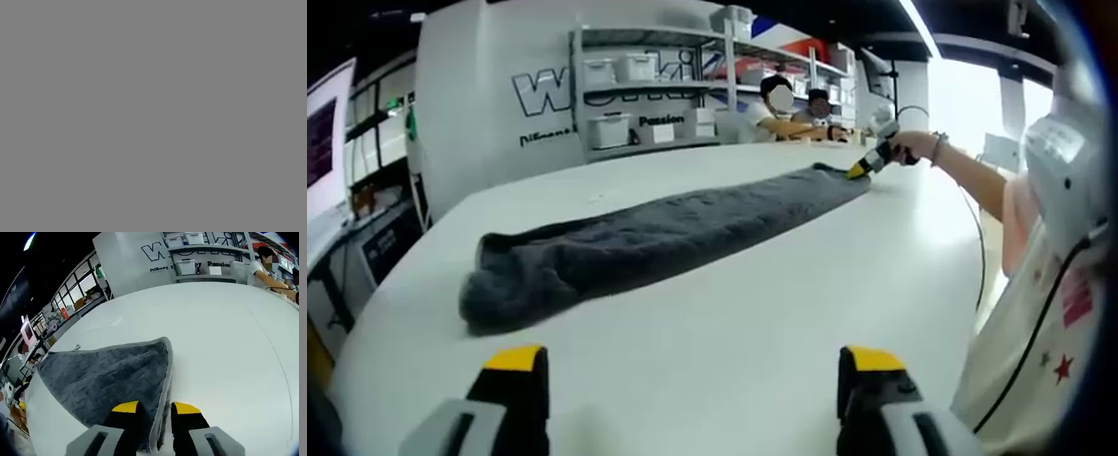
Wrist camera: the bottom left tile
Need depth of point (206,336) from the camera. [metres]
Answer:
0.192 m.
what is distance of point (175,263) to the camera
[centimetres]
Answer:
164.7 cm.
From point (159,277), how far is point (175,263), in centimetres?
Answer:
47.6 cm.
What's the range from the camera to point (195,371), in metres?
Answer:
0.144 m.
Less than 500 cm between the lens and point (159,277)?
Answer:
Yes.
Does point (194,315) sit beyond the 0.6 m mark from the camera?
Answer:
No.
